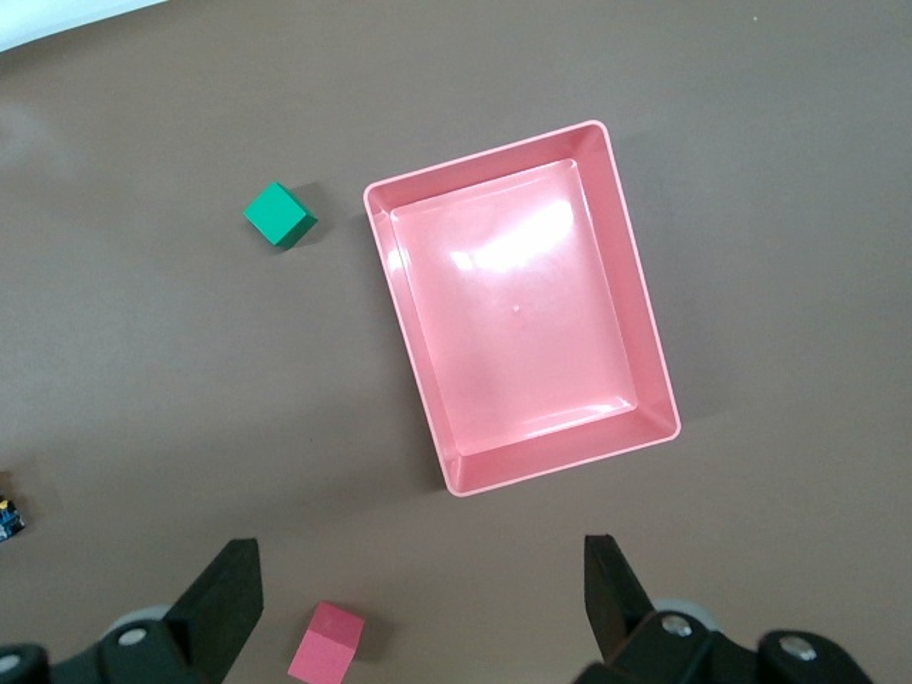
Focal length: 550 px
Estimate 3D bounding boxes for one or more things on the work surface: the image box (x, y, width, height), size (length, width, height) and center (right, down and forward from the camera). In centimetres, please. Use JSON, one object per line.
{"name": "green cube", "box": [244, 182, 74, 67], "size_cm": [5.4, 5.1, 4.8], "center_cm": [-18.8, -13.6, 60.3]}
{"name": "pink plastic tray", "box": [365, 121, 315, 375], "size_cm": [32.7, 25.1, 7.8], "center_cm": [6.9, -3.2, 59.3]}

